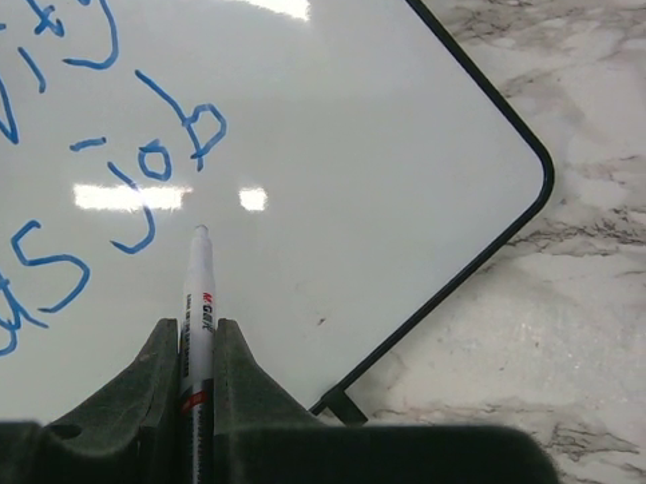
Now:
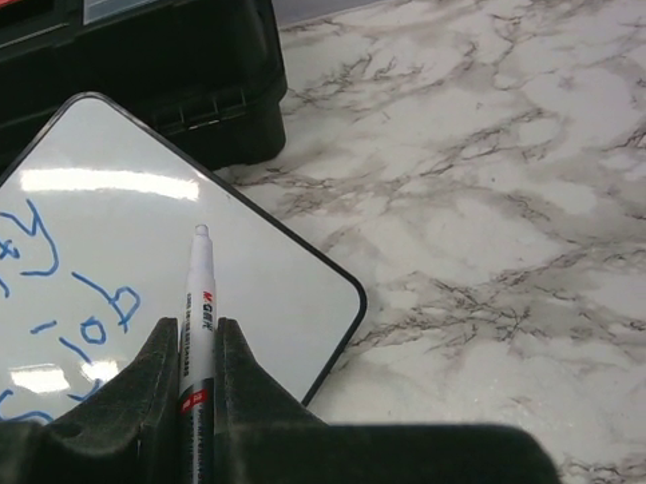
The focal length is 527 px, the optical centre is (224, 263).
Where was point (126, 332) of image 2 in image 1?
[200, 169]
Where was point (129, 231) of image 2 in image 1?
[226, 20]
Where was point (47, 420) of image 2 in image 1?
[81, 269]
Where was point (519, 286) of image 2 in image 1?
out of view
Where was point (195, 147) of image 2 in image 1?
out of view
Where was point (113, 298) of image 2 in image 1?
[188, 118]
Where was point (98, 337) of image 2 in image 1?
[160, 170]
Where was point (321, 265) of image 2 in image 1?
[500, 118]
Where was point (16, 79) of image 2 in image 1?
out of view
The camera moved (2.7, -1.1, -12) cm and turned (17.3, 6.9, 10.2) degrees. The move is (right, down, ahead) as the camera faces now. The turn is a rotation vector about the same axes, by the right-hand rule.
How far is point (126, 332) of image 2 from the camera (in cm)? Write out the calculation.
Match in image 1: (200, 169)
Lens distortion: small
Corrected for the turn = (200, 169) rotated by (-17.3, -6.9, -10.2) degrees = (134, 340)
Parallax in x = 134 - 126 = 8 px, too small to triangulate
Depth by eye: about 40.3 cm
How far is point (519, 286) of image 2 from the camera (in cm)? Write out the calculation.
Match in image 1: out of view, so can't triangulate
Depth by eye: about 43.0 cm
